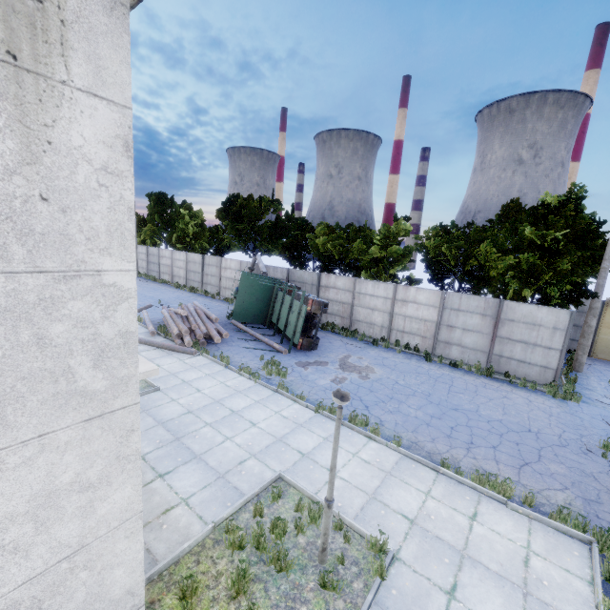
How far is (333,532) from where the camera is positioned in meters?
6.21

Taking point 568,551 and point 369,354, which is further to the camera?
point 369,354

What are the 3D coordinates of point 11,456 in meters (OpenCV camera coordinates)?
(-2.32, 1.20, 2.42)

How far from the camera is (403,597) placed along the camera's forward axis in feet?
16.9

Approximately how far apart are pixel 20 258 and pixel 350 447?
28.6 ft

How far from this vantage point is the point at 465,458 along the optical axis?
8.81m

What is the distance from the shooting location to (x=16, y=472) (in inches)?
96.9

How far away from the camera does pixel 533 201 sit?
240 feet

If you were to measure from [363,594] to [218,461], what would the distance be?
14.1 feet

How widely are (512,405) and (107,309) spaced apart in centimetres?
1449

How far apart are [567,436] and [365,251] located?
1471 centimetres

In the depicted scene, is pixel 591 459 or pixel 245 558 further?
pixel 591 459

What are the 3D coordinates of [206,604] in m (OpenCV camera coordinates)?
(-1.56, 4.73, 4.81)

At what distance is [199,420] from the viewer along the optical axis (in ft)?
31.3

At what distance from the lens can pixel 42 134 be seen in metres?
2.21

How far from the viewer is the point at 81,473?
9.34 ft

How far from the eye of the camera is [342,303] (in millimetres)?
20984

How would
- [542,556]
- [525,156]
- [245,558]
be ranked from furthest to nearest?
[525,156]
[542,556]
[245,558]

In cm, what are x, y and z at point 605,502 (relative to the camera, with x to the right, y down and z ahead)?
(750, 493, 761)

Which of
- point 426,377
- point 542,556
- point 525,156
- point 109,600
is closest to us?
point 109,600

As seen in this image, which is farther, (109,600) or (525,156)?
(525,156)

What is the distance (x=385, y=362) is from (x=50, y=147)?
50.6 feet

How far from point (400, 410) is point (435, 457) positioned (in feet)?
8.28
